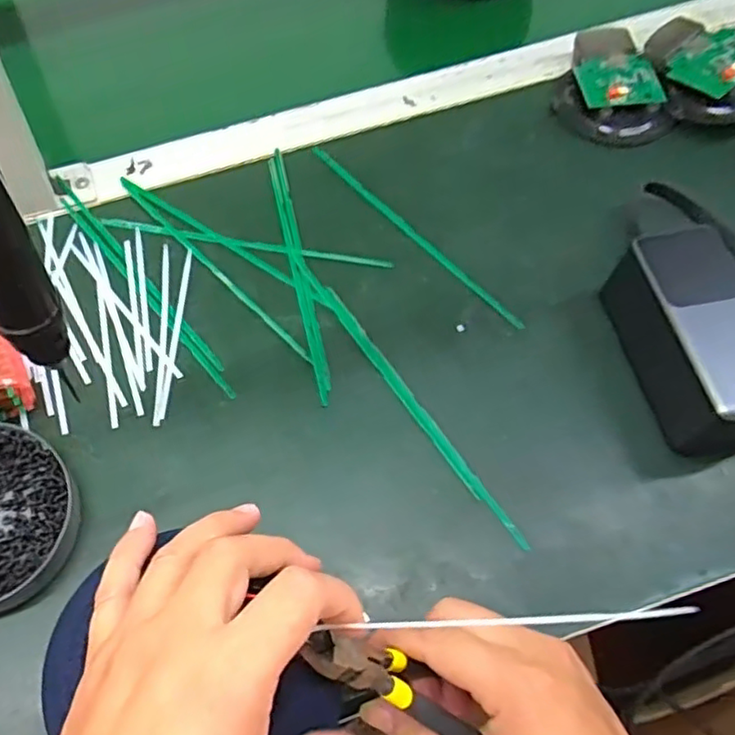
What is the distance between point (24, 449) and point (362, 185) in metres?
0.309

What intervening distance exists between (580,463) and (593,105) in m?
0.300

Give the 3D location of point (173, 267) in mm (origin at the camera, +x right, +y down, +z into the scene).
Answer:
(-138, -69, 459)

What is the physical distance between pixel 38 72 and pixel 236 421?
2.178 ft

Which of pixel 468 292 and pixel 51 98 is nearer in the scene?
pixel 468 292

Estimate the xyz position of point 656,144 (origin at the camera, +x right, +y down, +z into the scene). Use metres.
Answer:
(0.219, -0.167, 0.585)

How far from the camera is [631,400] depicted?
440 millimetres

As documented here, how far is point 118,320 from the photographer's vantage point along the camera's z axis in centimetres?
43.3

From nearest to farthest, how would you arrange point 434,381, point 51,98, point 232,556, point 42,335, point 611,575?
point 232,556
point 42,335
point 611,575
point 434,381
point 51,98

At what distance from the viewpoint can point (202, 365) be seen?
420mm

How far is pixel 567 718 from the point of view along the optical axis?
25.0cm

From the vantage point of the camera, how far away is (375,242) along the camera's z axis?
48.7 cm

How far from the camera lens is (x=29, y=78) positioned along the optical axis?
825 millimetres

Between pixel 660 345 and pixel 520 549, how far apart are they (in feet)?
0.493

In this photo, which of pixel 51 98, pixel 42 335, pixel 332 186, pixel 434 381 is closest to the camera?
pixel 42 335

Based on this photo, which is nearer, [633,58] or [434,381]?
[434,381]

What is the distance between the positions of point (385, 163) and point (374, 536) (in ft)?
0.963

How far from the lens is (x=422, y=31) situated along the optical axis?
0.714 meters

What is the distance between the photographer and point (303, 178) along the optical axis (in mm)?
515

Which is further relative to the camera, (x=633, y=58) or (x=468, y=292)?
(x=633, y=58)

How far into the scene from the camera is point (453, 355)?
17.46 inches

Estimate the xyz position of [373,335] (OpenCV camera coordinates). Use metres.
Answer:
(0.002, -0.019, 0.447)

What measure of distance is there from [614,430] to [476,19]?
45.7 centimetres
